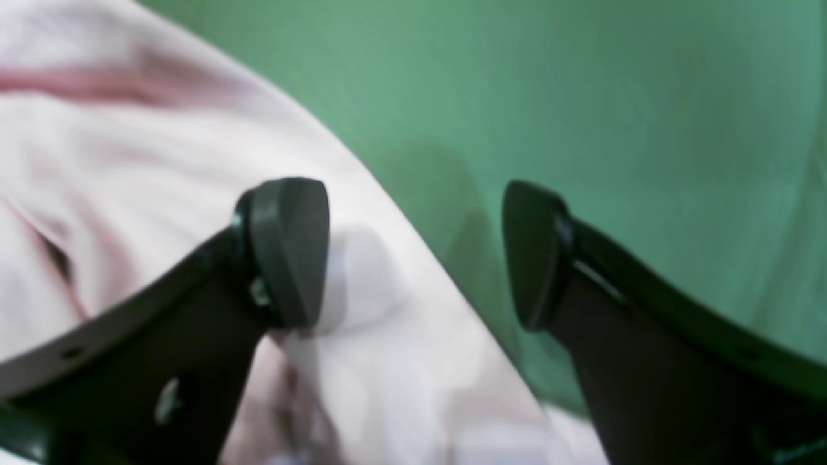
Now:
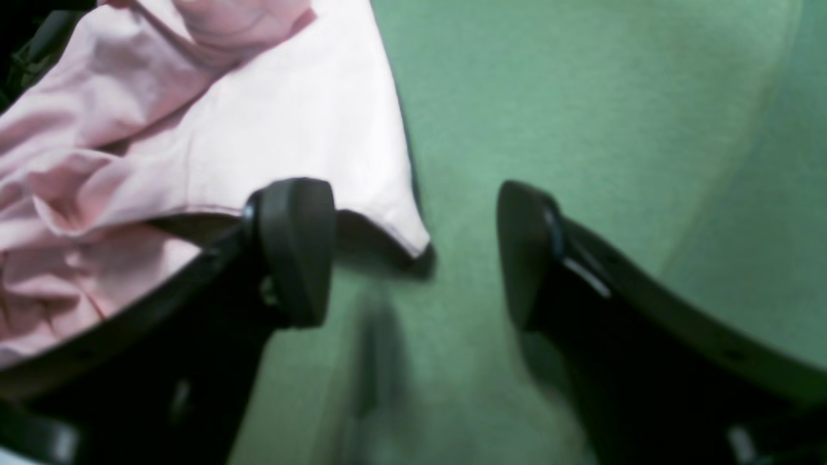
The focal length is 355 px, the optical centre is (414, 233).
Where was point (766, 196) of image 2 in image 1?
[151, 155]
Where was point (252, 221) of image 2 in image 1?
on the gripper
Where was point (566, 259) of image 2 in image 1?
on the gripper
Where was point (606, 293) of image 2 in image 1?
on the gripper
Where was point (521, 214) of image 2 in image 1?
on the gripper
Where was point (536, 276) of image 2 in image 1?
on the gripper
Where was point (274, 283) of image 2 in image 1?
on the gripper
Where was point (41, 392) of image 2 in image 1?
on the gripper
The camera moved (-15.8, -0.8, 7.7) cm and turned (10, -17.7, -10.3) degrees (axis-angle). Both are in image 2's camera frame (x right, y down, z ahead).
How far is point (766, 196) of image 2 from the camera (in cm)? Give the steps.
Match in image 1: (151, 155)
Lens distortion: small
Without the rotation = (151, 155) rotated by (-10, 17.7, 10.3) degrees = (306, 196)
Shift in x = 306 - 766 = -460 px
Pixels from centre = 306 - 414 = -108 px
Depth = (focal length * move right - pixels from centre * move ahead) / shift = (355 * (-15.8) - (-108) * 7.7) / (-460) = (-5609 - (-831.6)) / (-460) = -4777.4 / (-460) = 10.4 cm
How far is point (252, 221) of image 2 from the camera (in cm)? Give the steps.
Match in image 1: it moves with the camera, so can't triangulate
Estimated depth ≈ 8.0 cm
